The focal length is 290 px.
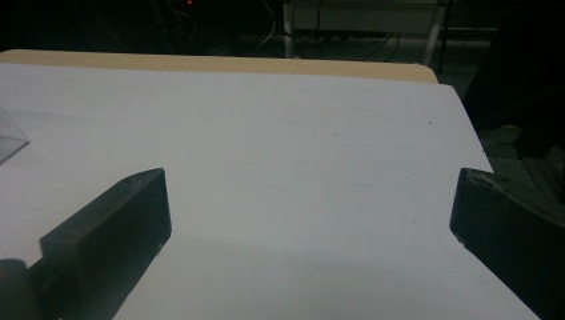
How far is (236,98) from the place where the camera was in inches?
14.22

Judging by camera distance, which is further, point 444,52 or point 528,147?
point 444,52

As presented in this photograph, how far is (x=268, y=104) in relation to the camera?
34.5 cm

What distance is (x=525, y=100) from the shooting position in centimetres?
98.0

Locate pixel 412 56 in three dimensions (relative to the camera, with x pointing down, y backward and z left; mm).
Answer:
(-615, -1727, -781)

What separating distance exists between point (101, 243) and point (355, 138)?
261 millimetres

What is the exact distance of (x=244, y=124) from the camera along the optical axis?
0.320 m

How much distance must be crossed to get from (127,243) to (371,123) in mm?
280

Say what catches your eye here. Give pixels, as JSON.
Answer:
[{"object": "organizer", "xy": [11, 140]}]

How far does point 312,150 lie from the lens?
284 millimetres

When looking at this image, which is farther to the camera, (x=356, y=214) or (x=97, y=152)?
(x=97, y=152)

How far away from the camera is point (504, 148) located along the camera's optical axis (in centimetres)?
113.0

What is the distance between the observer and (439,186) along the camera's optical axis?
243mm

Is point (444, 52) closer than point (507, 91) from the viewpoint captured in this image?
No

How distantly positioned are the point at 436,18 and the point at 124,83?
1.444 meters

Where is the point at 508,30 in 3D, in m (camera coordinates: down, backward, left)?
(-0.432, -0.959, -0.755)

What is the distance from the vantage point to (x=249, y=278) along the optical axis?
19.5 cm

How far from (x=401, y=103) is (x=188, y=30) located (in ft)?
5.550
